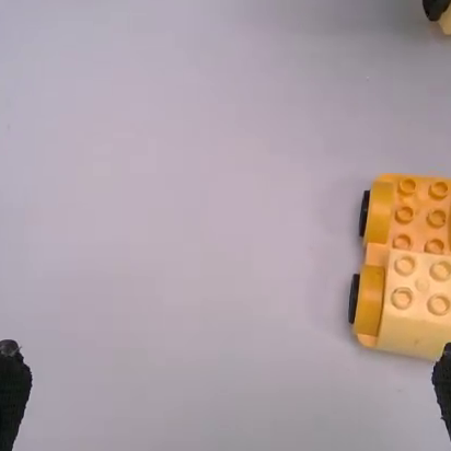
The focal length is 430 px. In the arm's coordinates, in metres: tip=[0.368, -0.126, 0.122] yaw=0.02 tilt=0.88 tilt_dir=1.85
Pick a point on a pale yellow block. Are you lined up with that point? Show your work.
Pale yellow block: at (420, 292)
Going straight down, the gripper lands at: (312, 375)
Gap right in the picture ≈ 0.057 m
Gap up in the picture ≈ 0.035 m
Picture right, in the arm's axes = (cos(yaw), sin(yaw)) = (cos(0.02), sin(0.02)) = (1.000, 0.020)
Picture up, in the arm's axes = (-sin(yaw), cos(yaw)) = (-0.020, 1.000)
Move = gap right × picture right + gap up × picture up = 0.057 × (1.000, 0.020) + 0.035 × (-0.020, 1.000) = (0.056, 0.036) m
Goal = tip + move = (0.368, -0.126) + (0.056, 0.036) = (0.424, -0.090) m
Distance to move = √(0.056² + 0.036²) = 0.067 m
Lined up (within 0.02 m)? 0.067 ≥ 0.02, so no
